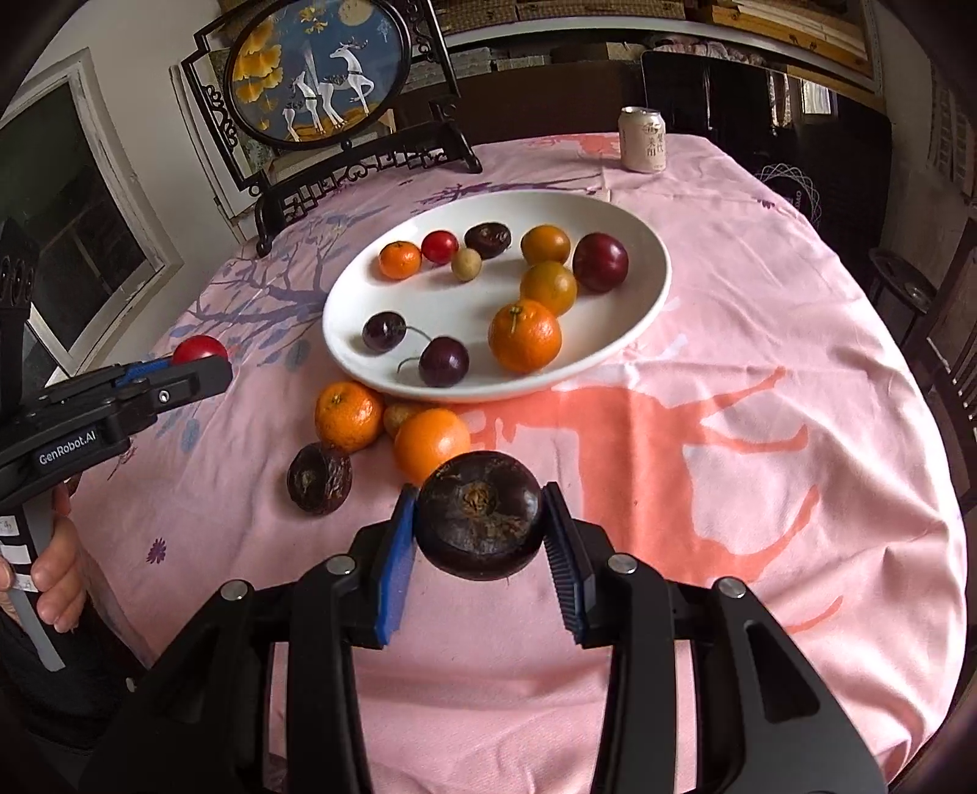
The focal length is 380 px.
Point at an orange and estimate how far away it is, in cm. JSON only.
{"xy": [524, 331], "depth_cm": 19.4}
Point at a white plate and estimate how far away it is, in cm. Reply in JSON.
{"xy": [432, 302], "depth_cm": 28.6}
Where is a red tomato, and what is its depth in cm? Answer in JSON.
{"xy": [195, 349], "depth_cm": 14.9}
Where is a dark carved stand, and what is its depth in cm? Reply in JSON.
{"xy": [435, 142], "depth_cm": 52.4}
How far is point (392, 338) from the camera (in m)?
0.241
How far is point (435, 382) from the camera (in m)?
0.209
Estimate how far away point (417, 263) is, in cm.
30.5
